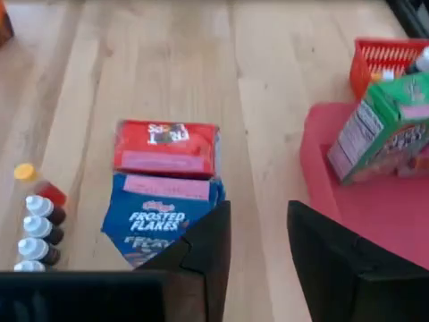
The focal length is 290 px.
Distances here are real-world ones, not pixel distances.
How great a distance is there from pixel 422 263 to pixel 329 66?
0.286m

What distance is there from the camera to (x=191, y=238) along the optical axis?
0.074m

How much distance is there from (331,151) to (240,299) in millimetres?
183

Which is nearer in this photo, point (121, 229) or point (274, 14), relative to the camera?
point (121, 229)

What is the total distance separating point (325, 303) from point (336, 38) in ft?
1.583

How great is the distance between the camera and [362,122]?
25.7cm

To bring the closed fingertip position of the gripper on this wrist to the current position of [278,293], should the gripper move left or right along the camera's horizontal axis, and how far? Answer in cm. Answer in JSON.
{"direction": "right", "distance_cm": 4.3}

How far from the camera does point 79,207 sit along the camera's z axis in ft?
0.998

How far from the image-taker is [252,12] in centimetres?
48.4

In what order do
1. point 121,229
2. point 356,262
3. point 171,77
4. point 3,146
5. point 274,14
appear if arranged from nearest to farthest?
point 356,262 < point 121,229 < point 3,146 < point 171,77 < point 274,14

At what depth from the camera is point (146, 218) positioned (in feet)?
0.572

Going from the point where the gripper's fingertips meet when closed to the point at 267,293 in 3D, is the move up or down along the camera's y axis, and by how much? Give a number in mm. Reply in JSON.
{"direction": "down", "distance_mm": 104}

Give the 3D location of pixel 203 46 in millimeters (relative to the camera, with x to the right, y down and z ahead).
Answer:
(-15, -171, 437)

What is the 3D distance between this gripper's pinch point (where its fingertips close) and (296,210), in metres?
0.017

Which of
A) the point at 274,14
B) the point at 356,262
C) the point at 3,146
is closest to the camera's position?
the point at 356,262

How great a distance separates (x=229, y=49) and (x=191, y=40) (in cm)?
5.9

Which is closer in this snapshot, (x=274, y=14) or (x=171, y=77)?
(x=171, y=77)

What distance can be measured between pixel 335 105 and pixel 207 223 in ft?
0.849

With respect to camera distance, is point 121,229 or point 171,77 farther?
point 171,77

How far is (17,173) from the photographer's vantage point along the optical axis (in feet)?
0.830

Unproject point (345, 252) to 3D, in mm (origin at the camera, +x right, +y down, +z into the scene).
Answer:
(30, 21, 65)

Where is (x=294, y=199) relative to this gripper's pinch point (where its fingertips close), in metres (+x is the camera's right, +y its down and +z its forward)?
(0.071, 0.023, 0.205)

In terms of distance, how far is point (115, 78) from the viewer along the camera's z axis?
39.9cm

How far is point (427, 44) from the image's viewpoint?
0.370 m

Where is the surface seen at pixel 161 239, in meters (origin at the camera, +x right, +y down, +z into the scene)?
(-0.031, 0.045, 0.170)

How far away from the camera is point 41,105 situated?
1.217 feet

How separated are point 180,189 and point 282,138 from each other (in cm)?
20.4
